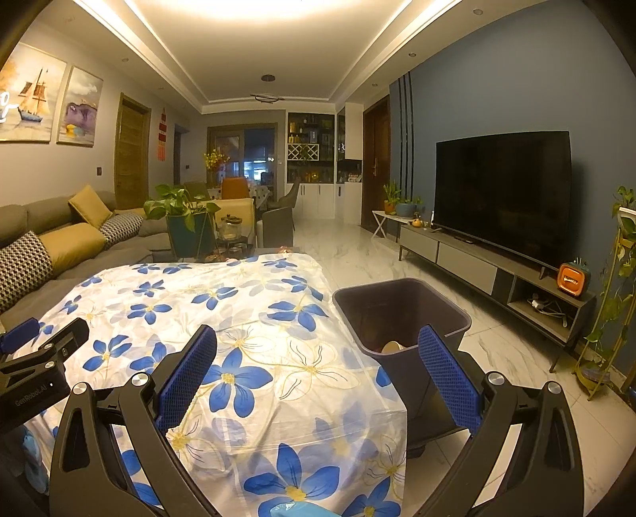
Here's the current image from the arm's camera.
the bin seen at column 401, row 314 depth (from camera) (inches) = 23
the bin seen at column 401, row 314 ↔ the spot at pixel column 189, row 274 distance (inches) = 22
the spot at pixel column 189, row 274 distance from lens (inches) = 23
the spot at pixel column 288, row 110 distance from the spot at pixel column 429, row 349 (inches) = 211
